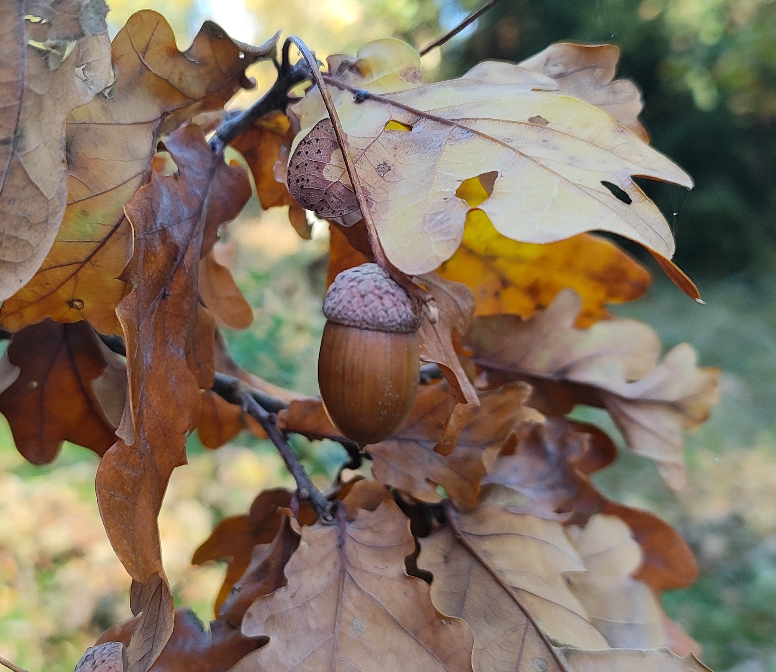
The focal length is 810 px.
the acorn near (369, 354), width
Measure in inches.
I'd say 0.6 inches.
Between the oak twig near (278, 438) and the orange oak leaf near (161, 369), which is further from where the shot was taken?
The oak twig is deeper.
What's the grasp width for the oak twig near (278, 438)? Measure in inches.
Somewhere near 0.1 inches.
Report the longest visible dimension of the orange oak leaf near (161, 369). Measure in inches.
It's 3.2 inches long.
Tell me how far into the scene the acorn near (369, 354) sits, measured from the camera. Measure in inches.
Somewhere near 4.9 inches.
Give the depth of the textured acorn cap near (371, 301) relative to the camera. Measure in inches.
4.9 inches or so.
